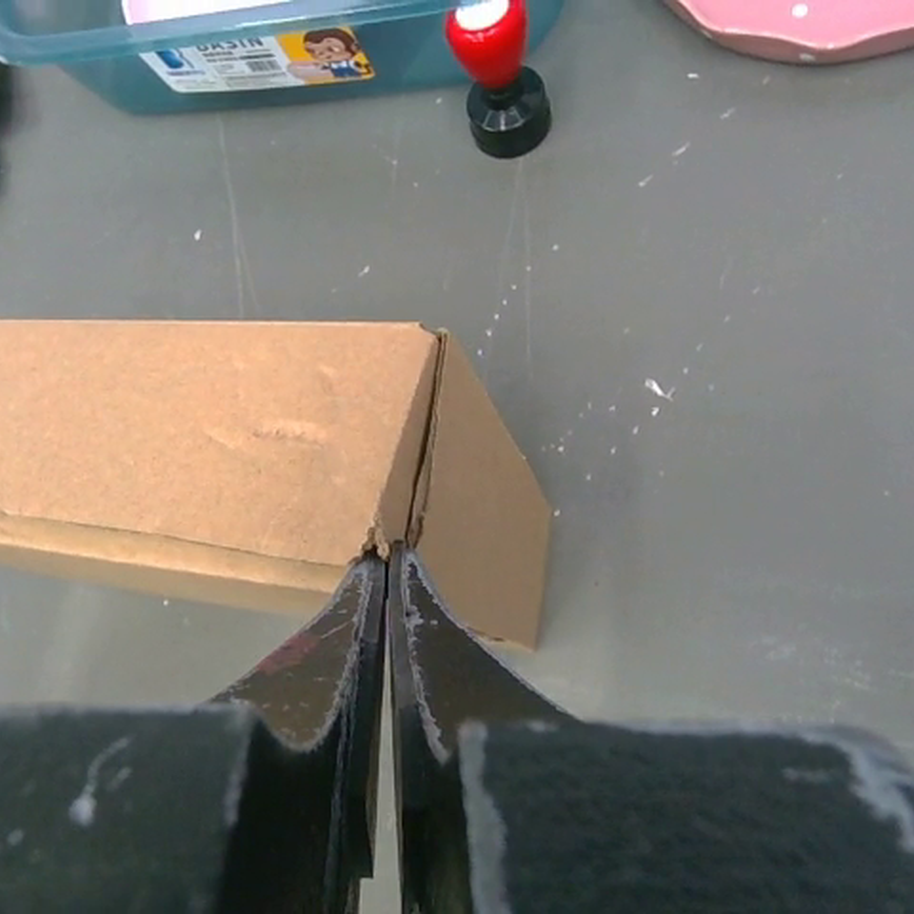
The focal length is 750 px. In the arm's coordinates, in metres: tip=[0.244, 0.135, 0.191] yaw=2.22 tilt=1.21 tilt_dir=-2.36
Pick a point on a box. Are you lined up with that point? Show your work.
Box: pixel (193, 461)
Where the gripper would land if it went straight down: (485, 615)
Error right in the picture ≈ -0.039 m
Error up in the picture ≈ 0.022 m
Picture right, in the arm's axes = (cos(yaw), sin(yaw)) = (cos(2.22), sin(2.22)) = (-0.605, 0.797)
Picture up, in the arm's axes = (-sin(yaw), cos(yaw)) = (-0.797, -0.605)
Move = error right * picture right + error up * picture up = -0.039 * (-0.605, 0.797) + 0.022 * (-0.797, -0.605) = (0.006, -0.044) m
New position = tip + move = (0.244, 0.135) + (0.006, -0.044) = (0.250, 0.091) m
Distance to move = sqrt(0.006^2 + (-0.044)^2) = 0.044 m
Lined up (within 0.02 m)? 0.044 >= 0.02, so no
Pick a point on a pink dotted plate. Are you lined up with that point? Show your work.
Pink dotted plate: pixel (774, 29)
Where the gripper would land if it went straight down: (485, 615)
Error right in the picture ≈ 0.129 m
Error up in the picture ≈ 0.270 m
Picture right, in the arm's axes = (cos(yaw), sin(yaw)) = (cos(2.22), sin(2.22)) = (-0.605, 0.797)
Picture up, in the arm's axes = (-sin(yaw), cos(yaw)) = (-0.797, -0.605)
Move = error right * picture right + error up * picture up = 0.129 * (-0.605, 0.797) + 0.270 * (-0.797, -0.605) = (-0.293, -0.061) m
New position = tip + move = (0.244, 0.135) + (-0.293, -0.061) = (-0.049, 0.074) m
Distance to move = sqrt((-0.293)^2 + (-0.061)^2) = 0.299 m
Lined up (within 0.02 m)? 0.299 >= 0.02, so no
